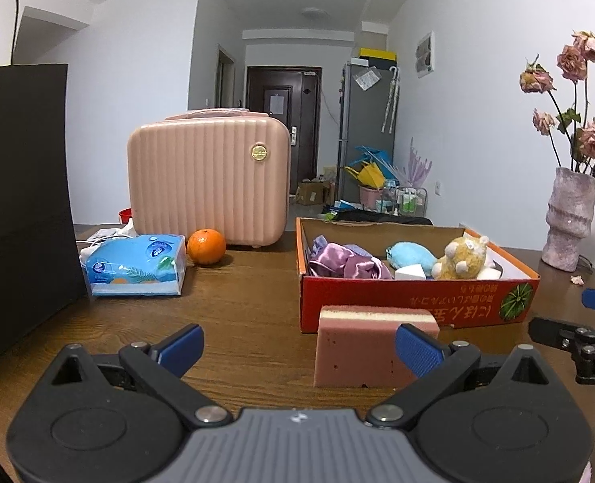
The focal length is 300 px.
Question: Please report the distance between the lens and the surface at (x=361, y=252).
(A) 232mm
(B) 654mm
(C) 138mm
(D) 389mm
Answer: (D) 389mm

Question: How far away does the surface at (x=240, y=370) sit from the point where this was shot?
(A) 490mm
(B) 258mm
Answer: (B) 258mm

Question: I'd like the distance from the camera to the surface at (x=497, y=337).
(A) 211mm
(B) 302mm
Answer: (B) 302mm

Question: How far does the camera sit from the surface at (x=280, y=292)?
(A) 264mm
(B) 406mm
Answer: (B) 406mm

Question: What's the depth of the surface at (x=316, y=21) in this frame?
(A) 4913mm
(B) 3346mm
Answer: (B) 3346mm

Question: From the camera, how far is the surface at (x=452, y=96)?
(A) 1520mm
(B) 1009mm
(C) 2291mm
(D) 669mm
Answer: (A) 1520mm

